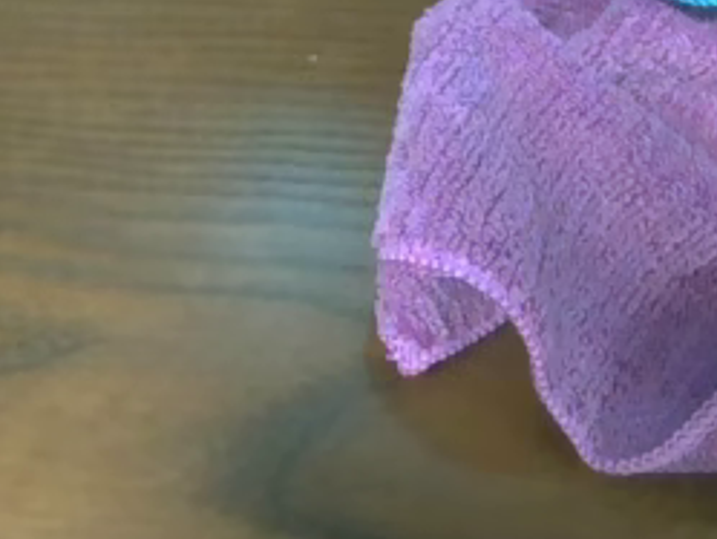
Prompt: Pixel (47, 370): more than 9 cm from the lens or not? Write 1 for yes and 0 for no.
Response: 1

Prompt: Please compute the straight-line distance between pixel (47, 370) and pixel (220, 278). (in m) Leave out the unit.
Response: 0.047

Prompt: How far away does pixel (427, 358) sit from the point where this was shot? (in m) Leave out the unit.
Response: 0.211

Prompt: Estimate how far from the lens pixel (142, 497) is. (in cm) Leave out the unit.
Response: 20.2

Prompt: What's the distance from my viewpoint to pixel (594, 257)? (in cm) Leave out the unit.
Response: 22.6

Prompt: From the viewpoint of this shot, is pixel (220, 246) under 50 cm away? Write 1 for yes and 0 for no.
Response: 1

